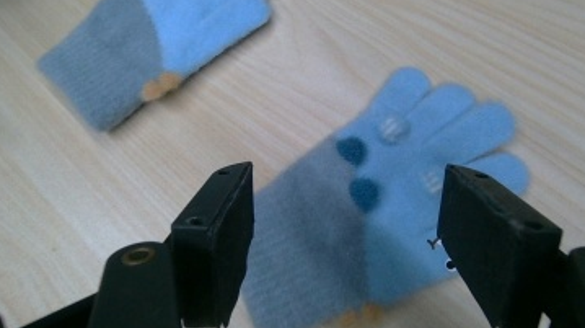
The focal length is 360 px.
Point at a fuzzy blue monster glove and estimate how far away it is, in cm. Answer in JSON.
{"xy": [323, 258], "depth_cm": 13.6}
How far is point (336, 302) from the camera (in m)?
0.132
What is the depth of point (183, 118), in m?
0.175
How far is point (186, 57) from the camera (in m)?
0.174
